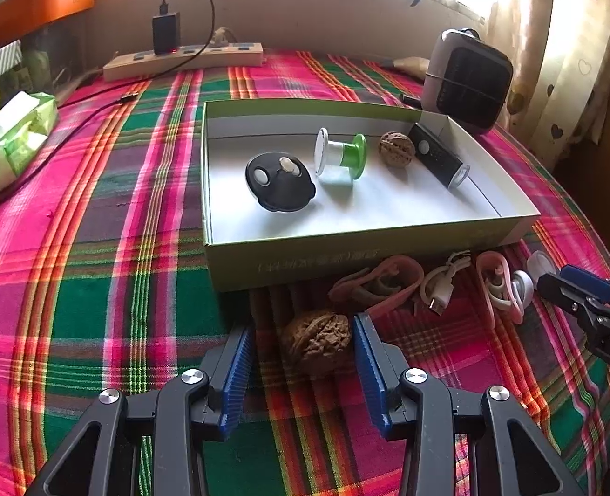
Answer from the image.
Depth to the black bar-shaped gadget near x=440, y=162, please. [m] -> 0.221
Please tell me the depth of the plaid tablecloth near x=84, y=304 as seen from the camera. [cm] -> 11.5
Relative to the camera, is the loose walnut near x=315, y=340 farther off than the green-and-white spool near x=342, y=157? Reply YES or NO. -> NO
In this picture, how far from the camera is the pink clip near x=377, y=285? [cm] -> 13.7
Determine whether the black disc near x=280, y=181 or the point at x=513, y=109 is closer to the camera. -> black disc near x=280, y=181
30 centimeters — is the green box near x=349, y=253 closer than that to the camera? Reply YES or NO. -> YES
